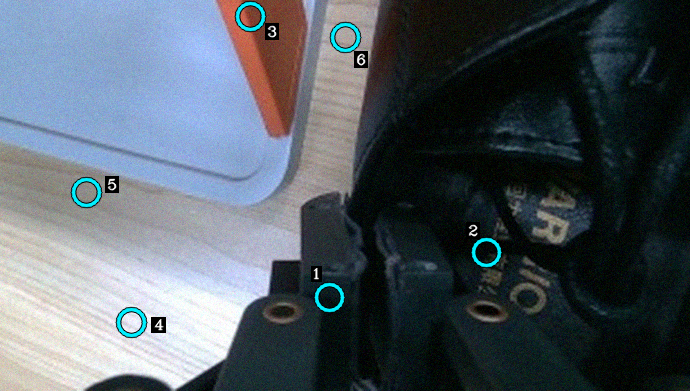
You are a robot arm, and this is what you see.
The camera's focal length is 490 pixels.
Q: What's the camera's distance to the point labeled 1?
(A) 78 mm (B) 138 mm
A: (A)
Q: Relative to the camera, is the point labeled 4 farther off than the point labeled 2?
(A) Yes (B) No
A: (A)
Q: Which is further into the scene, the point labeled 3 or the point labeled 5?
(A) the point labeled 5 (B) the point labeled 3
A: (A)
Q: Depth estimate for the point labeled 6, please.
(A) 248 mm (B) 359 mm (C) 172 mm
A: (C)
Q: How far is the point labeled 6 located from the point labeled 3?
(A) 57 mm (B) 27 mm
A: (A)
